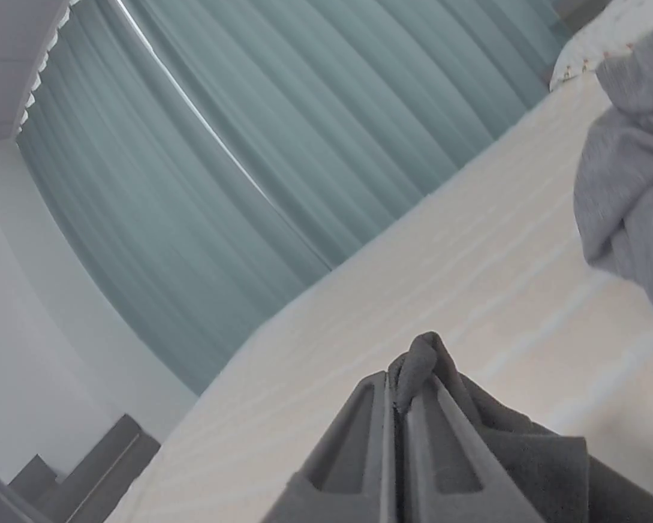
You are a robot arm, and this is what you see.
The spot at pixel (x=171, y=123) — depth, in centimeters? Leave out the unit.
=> 151.9
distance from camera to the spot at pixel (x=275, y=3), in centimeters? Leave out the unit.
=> 114.2
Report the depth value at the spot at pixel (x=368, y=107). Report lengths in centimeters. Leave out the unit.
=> 122.6
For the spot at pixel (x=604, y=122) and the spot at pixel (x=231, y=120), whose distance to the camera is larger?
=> spot at pixel (x=231, y=120)
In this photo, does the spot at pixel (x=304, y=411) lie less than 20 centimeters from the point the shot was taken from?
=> No
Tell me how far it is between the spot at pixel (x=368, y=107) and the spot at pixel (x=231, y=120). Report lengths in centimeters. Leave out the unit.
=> 68.3
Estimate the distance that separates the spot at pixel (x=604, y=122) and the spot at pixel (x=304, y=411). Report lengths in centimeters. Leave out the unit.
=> 48.7
